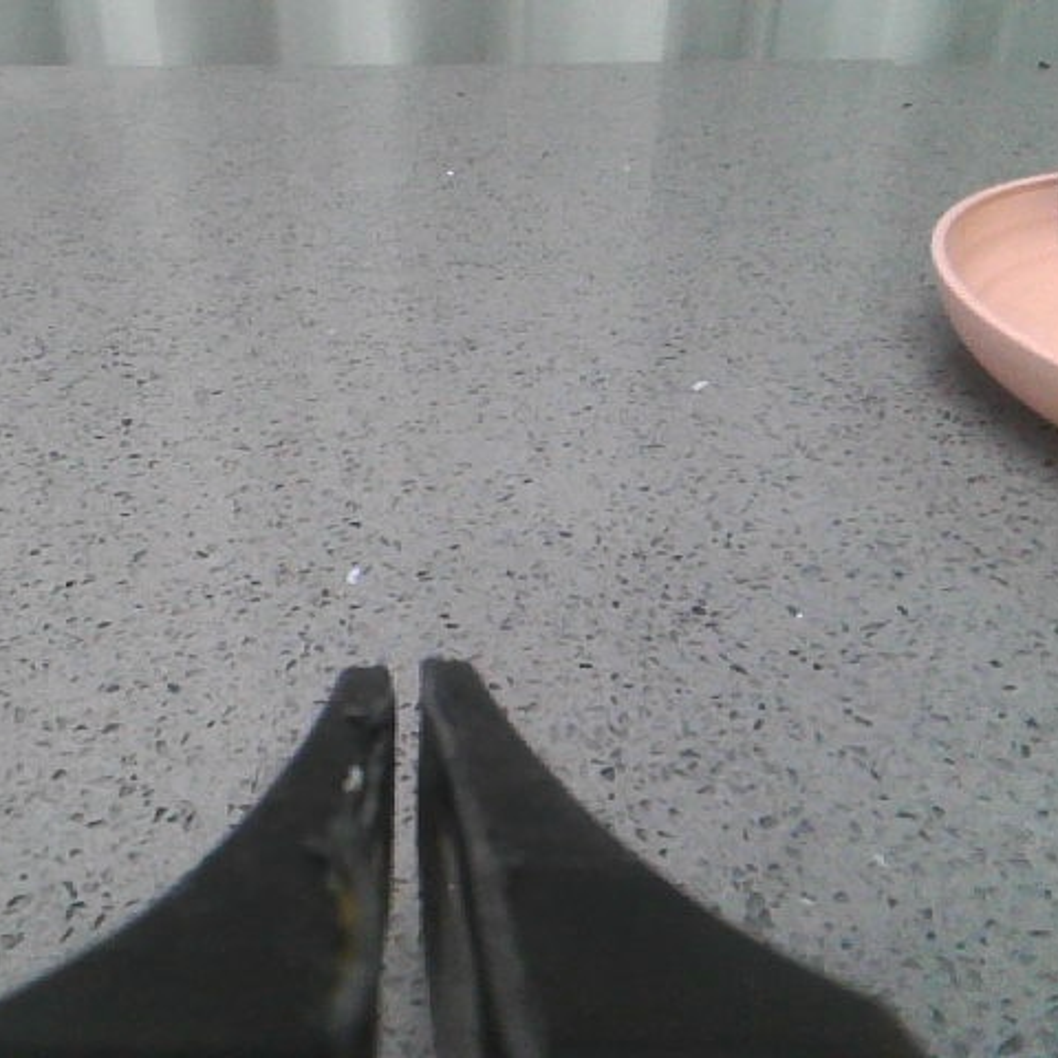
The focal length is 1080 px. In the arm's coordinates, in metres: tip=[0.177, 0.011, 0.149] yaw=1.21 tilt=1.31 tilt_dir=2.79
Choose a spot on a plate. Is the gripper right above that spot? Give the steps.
Plate: pixel (1021, 276)
Going straight down, the gripper lands at: (393, 1034)
Offset right in the picture ≈ 0.184 m
Offset up in the picture ≈ 0.221 m
Picture right, in the arm's axes = (cos(yaw), sin(yaw)) = (cos(1.21), sin(1.21)) = (0.353, 0.936)
Picture up, in the arm's axes = (-sin(yaw), cos(yaw)) = (-0.936, 0.353)
Move = offset right * picture right + offset up * picture up = 0.184 * (0.353, 0.936) + 0.221 * (-0.936, 0.353) = (-0.142, 0.250) m
Target = tip + move = (0.177, 0.011) + (-0.142, 0.250) = (0.035, 0.261) m
Distance to move = sqrt((-0.142)^2 + 0.250^2) = 0.288 m
Lined up (within 0.02 m)? 0.288 >= 0.02, so no
